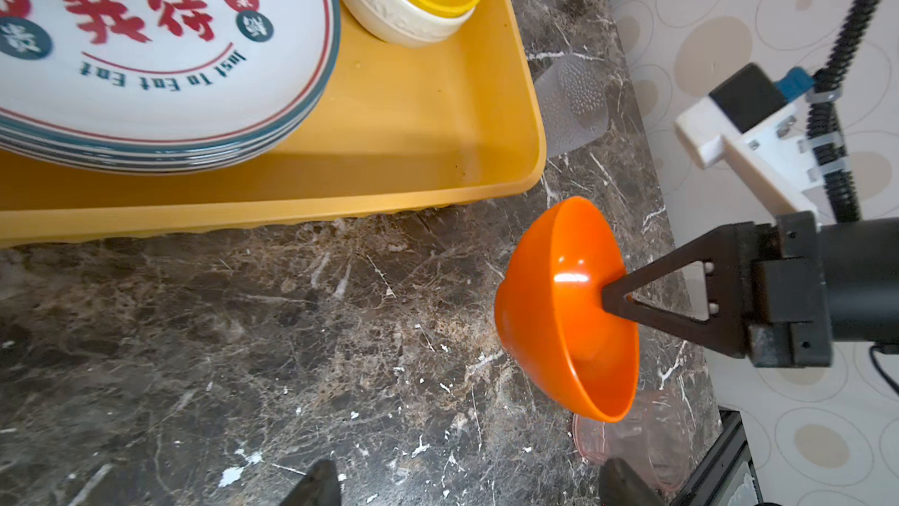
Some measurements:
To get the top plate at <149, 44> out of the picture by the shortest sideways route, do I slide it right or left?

left

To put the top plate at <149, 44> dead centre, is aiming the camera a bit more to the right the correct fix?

no

